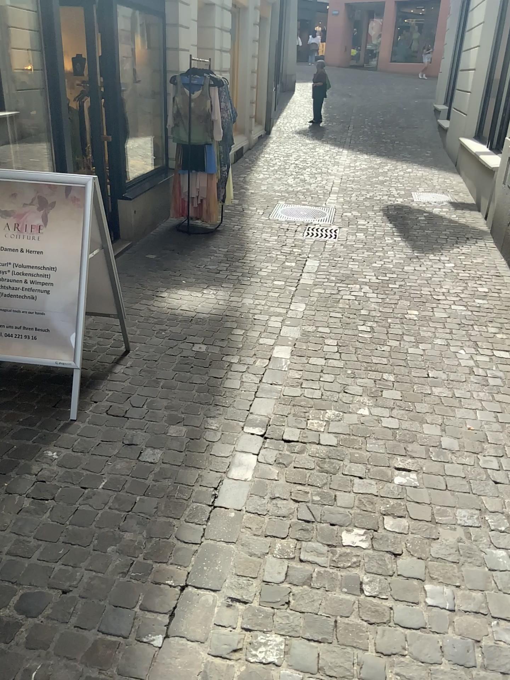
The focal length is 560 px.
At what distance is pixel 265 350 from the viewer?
3570mm

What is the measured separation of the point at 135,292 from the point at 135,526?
2555mm

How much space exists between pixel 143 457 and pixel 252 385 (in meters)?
0.85

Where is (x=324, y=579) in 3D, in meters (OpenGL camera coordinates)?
(0.24, -0.84, -1.91)

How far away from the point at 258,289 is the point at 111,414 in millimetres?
2085

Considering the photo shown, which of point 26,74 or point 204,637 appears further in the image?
point 26,74

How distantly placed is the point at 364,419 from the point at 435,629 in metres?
1.21

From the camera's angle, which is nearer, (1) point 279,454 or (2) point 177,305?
(1) point 279,454

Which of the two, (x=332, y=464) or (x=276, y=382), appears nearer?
(x=332, y=464)

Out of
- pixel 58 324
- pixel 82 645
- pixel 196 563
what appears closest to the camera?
pixel 82 645

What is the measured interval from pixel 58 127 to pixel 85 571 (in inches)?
132

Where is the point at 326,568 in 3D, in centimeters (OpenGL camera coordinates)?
(25, -82, -196)

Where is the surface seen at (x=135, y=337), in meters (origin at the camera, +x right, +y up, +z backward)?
(-0.77, -0.03, -3.65)

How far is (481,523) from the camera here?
219 centimetres

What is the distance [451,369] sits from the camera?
3449 millimetres

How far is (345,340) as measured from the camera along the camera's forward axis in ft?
12.4

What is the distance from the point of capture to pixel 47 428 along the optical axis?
2.66m

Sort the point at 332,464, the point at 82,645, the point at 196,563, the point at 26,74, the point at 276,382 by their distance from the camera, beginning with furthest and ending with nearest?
the point at 26,74 > the point at 276,382 > the point at 332,464 > the point at 196,563 > the point at 82,645

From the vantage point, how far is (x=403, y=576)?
1.94 metres

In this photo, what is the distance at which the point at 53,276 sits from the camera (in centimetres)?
269

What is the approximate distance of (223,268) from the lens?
16.4 feet

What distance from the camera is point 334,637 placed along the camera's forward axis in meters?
1.71

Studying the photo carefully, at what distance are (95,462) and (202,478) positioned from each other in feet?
1.54
